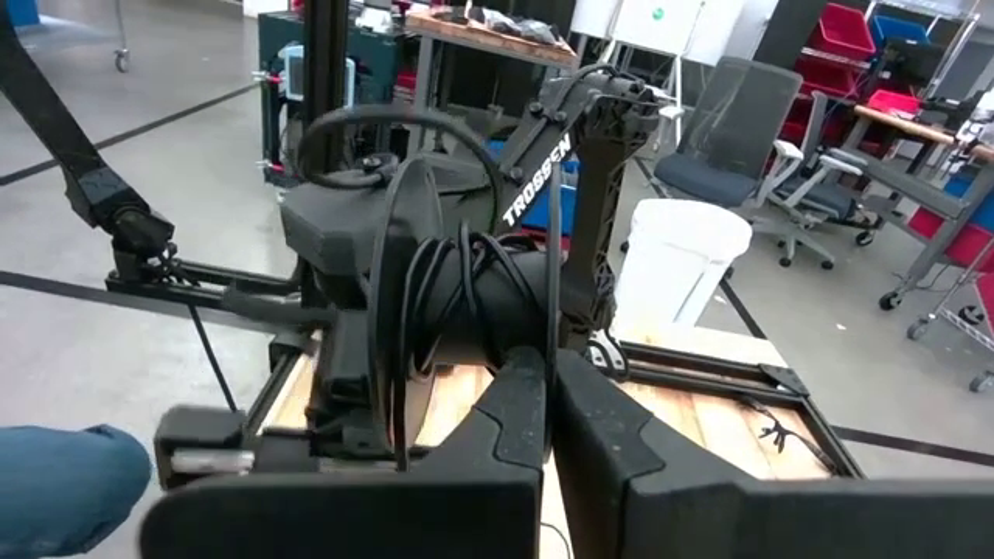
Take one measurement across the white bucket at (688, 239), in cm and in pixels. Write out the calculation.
True size ≈ 36.2 cm
Edge pixels: (624, 261), (718, 283)
Size in pixels = √((718 - 624)² + (283 - 261)²) = 97 px
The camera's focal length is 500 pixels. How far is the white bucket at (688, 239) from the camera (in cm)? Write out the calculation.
Depth = focal length · true size / size in pixels = 500 · 36.2 / 97 = 186.6 cm
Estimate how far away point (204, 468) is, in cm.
23.4
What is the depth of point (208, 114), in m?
3.464
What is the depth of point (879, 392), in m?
2.288
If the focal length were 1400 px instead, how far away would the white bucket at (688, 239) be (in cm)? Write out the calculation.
Depth = focal length · true size / size in pixels = 1400 · 36.2 / 97 = 522.5 cm
